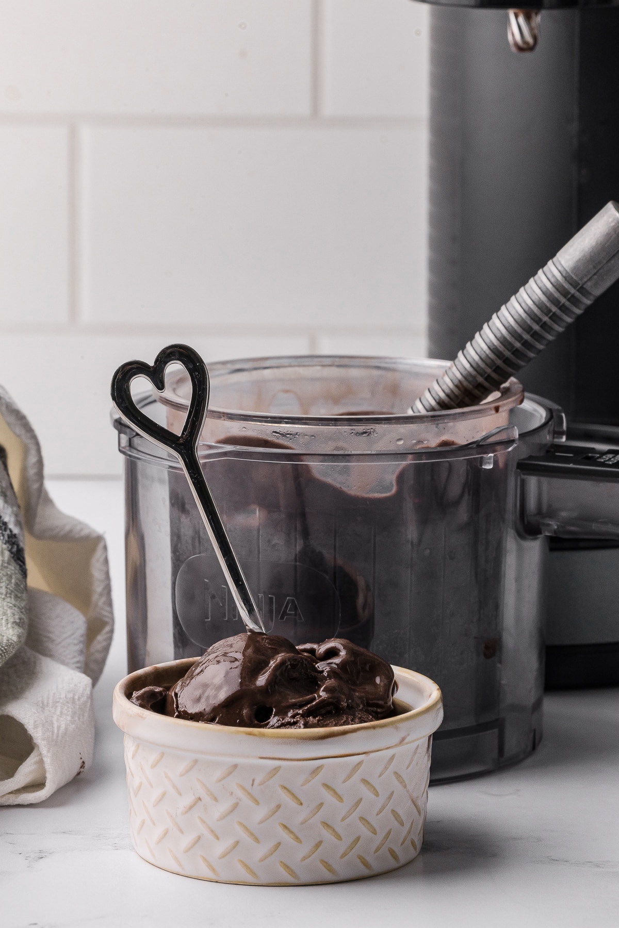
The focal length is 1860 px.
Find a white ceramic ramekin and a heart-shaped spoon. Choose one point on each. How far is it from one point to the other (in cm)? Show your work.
White ceramic ramekin: pixel (277, 789), depth: about 49.9 cm
Heart-shaped spoon: pixel (186, 456), depth: about 54.4 cm
Difference across the image: about 9.4 cm
Depth difference = 54.4 - 49.9 = 4.5 cm
Distance = sqrt(difference across the image^2 + depth difference^2) = sqrt(9.4^2 + 4.5^2) = 10.4 cm
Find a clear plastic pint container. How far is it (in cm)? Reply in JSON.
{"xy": [354, 535], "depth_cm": 56.9}
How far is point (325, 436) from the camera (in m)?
0.569
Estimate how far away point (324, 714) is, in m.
0.508
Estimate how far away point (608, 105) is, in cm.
74.5
